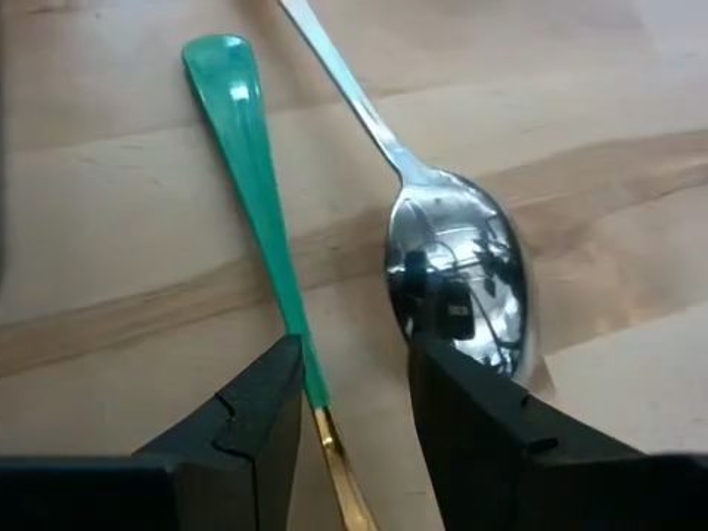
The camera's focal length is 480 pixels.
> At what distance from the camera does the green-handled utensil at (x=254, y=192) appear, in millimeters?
123
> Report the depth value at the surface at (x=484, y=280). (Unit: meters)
0.117
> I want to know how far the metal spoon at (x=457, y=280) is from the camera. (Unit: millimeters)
116
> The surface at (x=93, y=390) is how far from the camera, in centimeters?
10.5
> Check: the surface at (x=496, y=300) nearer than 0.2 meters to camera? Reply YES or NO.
YES
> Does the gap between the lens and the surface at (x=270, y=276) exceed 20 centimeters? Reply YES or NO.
NO
